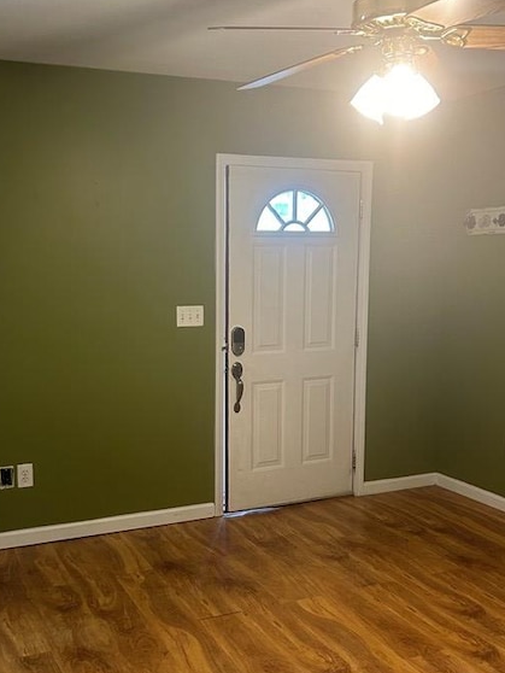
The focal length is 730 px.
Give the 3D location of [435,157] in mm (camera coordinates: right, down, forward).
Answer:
(1128, -1103, 4618)

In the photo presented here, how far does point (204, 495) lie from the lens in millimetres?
4186

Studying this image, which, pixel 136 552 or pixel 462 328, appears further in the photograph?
pixel 462 328

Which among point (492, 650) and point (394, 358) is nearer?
point (492, 650)

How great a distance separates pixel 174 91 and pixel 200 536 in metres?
2.38

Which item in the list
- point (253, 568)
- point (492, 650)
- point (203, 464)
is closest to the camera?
point (492, 650)

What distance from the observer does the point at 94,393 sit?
385 centimetres

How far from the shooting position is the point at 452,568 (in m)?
3.56

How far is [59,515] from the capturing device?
12.6 ft

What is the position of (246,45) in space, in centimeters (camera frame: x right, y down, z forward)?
(-3, -129, 330)

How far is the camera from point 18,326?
365 centimetres

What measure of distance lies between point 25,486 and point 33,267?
114cm

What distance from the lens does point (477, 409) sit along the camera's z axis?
451cm

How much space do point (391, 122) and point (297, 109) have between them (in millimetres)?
659

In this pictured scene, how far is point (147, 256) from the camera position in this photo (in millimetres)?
3914

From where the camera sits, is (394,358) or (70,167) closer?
(70,167)

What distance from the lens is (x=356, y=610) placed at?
3120 mm

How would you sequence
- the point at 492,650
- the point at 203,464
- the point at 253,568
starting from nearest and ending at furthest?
the point at 492,650, the point at 253,568, the point at 203,464

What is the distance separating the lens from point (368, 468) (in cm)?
465

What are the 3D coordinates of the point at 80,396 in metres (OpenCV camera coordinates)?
(-0.91, 0.32, 3.82)

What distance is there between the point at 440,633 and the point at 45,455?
209 cm

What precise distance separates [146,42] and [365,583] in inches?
104

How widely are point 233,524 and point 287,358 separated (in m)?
1.01
